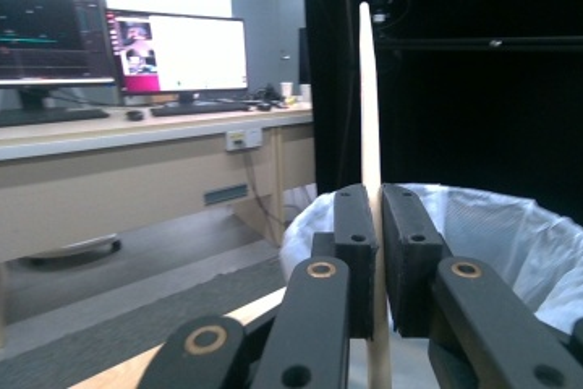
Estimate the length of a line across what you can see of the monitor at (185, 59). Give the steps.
Physical span ≈ 59.9 cm
Edges: (112, 54), (245, 64)
Span in the image = √((245 - 112)² + (64 - 54)²) = 133 px
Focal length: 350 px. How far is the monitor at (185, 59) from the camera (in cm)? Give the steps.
Distance from the camera = focal length × physical span / span in the image = 350 × 59.9 / 133 = 157.6 cm
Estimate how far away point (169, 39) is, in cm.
161.1
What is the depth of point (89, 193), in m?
1.28
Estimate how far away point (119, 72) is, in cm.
153.7
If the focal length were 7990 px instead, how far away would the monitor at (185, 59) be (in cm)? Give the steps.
Distance from the camera = focal length × physical span / span in the image = 7990 × 59.9 / 133 = 3598.5 cm
